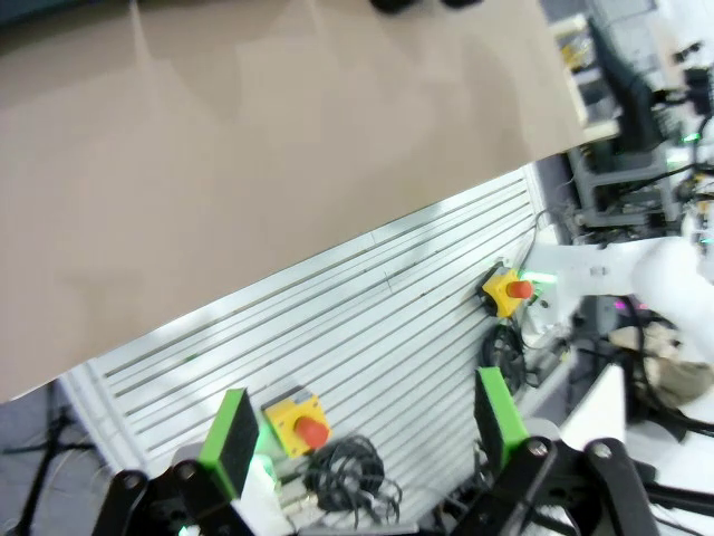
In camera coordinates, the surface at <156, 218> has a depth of three hundred seventy-four millimetres.
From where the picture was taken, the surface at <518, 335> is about eight hundred fifty-three millimetres away.
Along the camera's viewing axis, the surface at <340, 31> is four hundred eighty-three millimetres out.
